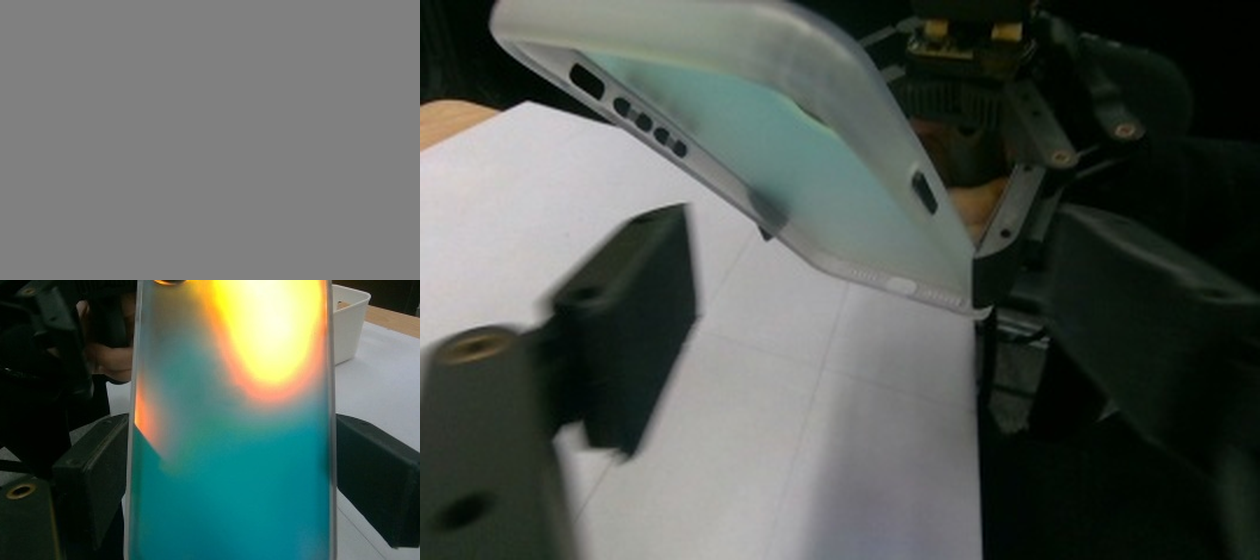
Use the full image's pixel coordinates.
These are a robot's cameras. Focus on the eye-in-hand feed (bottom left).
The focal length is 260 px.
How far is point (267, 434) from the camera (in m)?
0.077
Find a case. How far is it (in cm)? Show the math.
Pixel: (234, 422)
Edge pixels: (130, 416), (334, 416)
Apparent size = 334 - 130 = 204 px
Physical size ≈ 6.3 cm
Distance = focal length × physical size / apparent size = 260 × 6.3 / 204 = 8.0 cm
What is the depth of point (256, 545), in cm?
7.7
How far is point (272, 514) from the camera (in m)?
0.077
